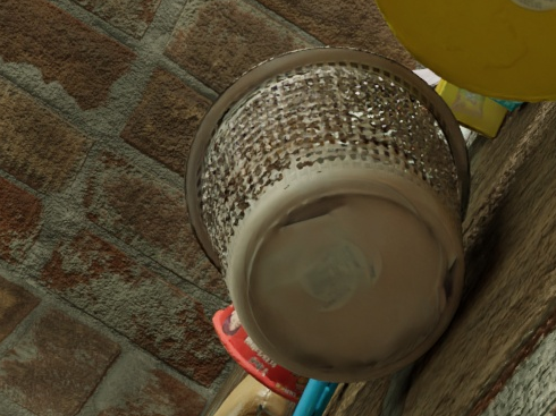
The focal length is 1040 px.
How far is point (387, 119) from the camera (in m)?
1.207
